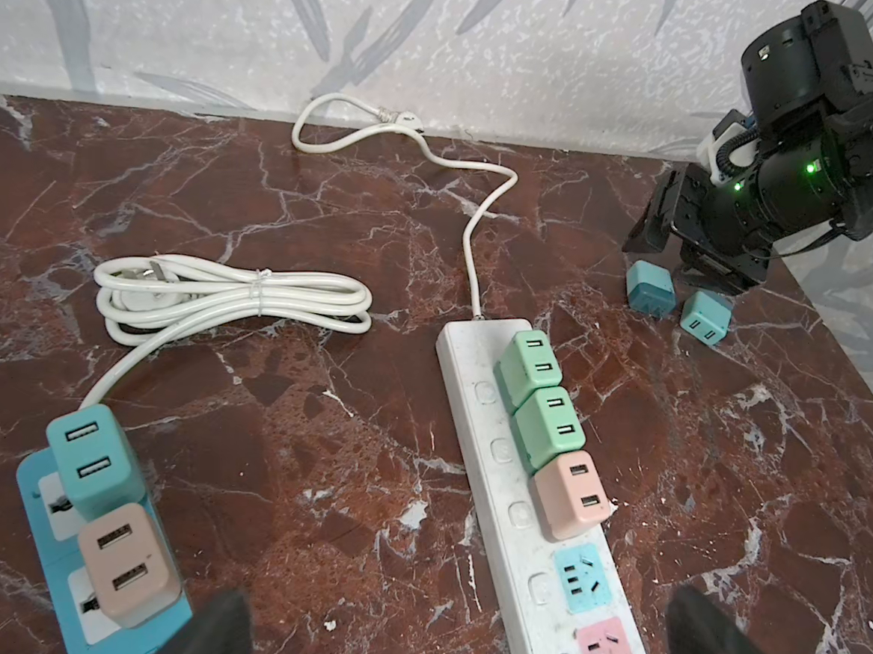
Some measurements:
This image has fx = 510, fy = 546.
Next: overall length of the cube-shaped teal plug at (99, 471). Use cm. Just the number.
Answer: 4.6
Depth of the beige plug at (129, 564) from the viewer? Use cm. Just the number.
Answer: 21.6
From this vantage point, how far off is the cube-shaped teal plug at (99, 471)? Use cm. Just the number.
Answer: 22.9
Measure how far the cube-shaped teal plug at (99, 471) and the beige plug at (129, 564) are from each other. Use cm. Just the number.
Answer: 4.3
